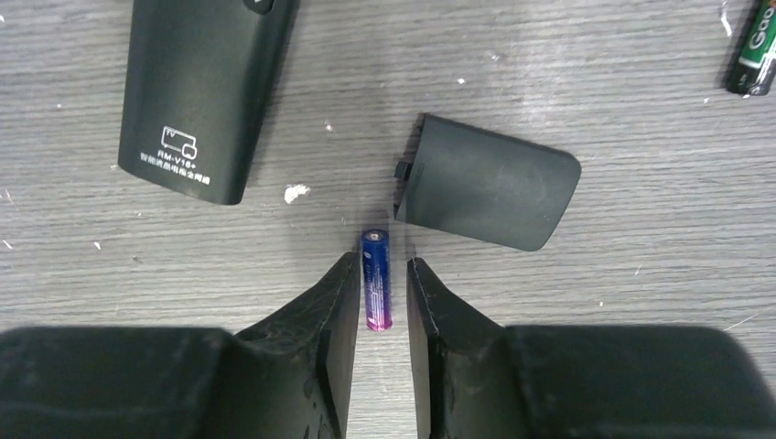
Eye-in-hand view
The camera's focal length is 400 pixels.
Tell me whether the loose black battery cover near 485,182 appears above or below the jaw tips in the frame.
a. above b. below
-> a
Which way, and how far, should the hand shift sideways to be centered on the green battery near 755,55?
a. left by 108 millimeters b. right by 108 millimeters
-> b
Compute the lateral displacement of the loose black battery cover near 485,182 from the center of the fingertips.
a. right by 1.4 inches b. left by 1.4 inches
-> a
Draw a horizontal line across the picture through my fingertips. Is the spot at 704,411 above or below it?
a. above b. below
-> b
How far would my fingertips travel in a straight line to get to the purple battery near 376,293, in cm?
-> 1.2 centimeters
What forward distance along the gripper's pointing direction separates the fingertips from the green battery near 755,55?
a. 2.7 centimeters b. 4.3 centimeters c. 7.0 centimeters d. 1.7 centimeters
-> a
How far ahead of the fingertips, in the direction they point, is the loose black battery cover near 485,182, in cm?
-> 1.2 centimeters
